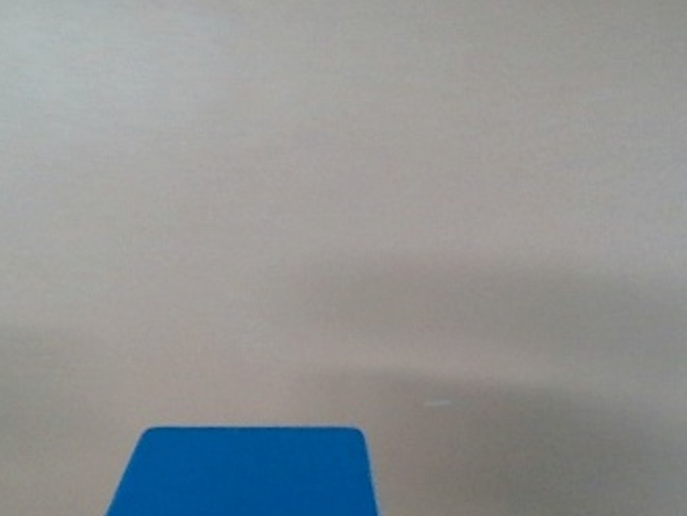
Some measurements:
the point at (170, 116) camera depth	34.5 cm
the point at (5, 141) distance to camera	34.5 cm
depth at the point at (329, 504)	15.2 cm
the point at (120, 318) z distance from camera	35.5 cm
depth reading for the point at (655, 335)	35.6 cm
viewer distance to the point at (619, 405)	36.0 cm
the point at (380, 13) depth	34.0 cm
